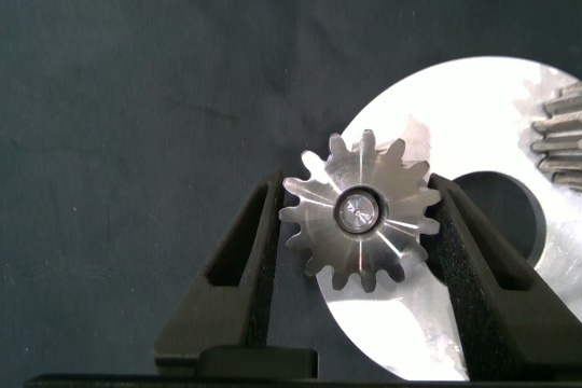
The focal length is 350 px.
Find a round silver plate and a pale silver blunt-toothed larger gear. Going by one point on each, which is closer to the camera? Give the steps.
Round silver plate: pixel (461, 109), depth ≈ 13.5 cm
Pale silver blunt-toothed larger gear: pixel (363, 194), depth ≈ 10.7 cm
Comparison: 10.7 < 13.5
Closer to the camera: pale silver blunt-toothed larger gear
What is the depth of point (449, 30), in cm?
13.9
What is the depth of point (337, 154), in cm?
10.7
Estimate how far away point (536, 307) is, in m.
0.074
